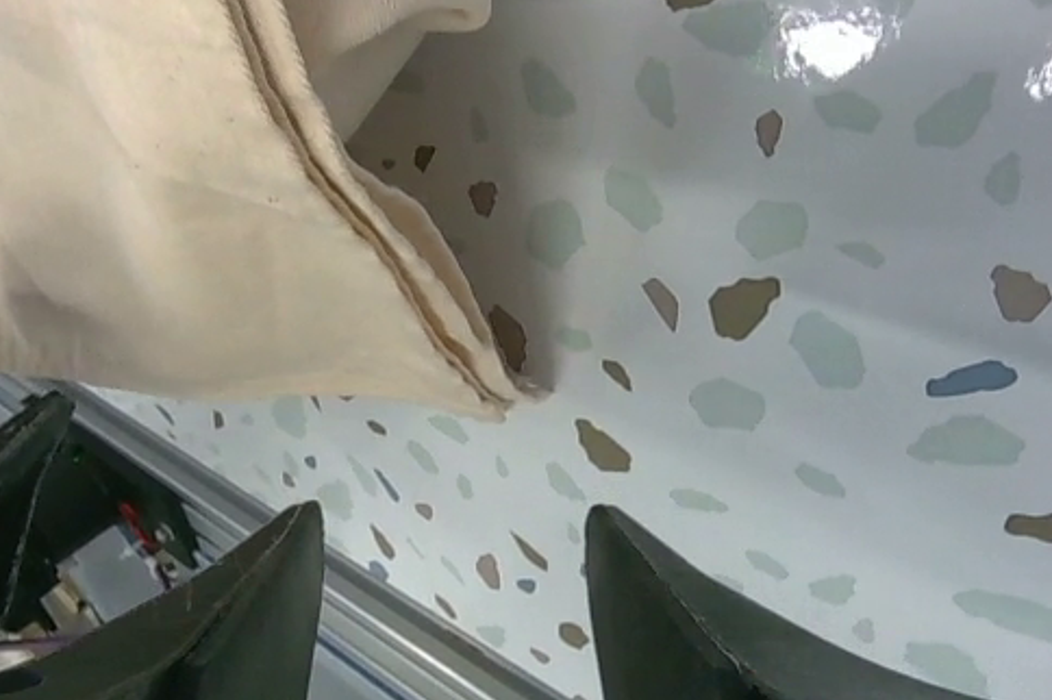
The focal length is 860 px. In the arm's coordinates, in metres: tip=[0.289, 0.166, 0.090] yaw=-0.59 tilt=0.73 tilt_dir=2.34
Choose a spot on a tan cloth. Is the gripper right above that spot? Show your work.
Tan cloth: at (31, 131)
Where the gripper would land: (691, 318)
Error right in the image ≈ -0.173 m
Error up in the image ≈ 0.016 m
Image right, in the arm's axes = (cos(yaw), sin(yaw)) = (cos(-0.59), sin(-0.59)) = (0.831, -0.556)
Image up, in the arm's axes = (-sin(yaw), cos(yaw)) = (0.556, 0.831)
Move = error right * image right + error up * image up = -0.173 * (0.831, -0.556) + 0.016 * (0.556, 0.831) = (-0.135, 0.109) m
New position = tip + move = (0.289, 0.166) + (-0.135, 0.109) = (0.154, 0.275) m
Distance to move = sqrt((-0.135)^2 + 0.109^2) = 0.174 m
Lined up (within 0.02 m)? 0.174 >= 0.02, so no
